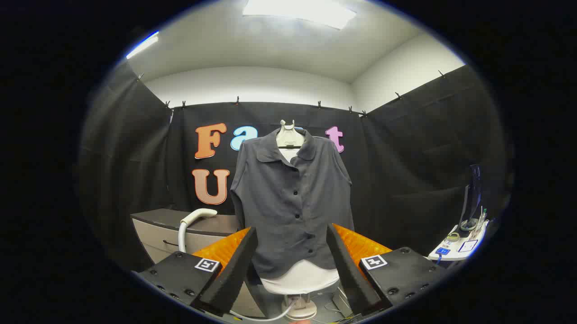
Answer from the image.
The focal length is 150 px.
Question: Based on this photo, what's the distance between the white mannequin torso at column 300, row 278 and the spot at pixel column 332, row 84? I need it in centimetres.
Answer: 283.7

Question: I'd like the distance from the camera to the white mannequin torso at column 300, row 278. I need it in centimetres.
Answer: 41.2

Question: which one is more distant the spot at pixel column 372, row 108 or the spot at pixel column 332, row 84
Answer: spot at pixel column 332, row 84

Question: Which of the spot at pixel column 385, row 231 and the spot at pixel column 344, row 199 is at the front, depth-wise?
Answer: spot at pixel column 344, row 199

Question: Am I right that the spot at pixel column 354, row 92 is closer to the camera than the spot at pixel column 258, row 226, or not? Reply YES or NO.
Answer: NO.

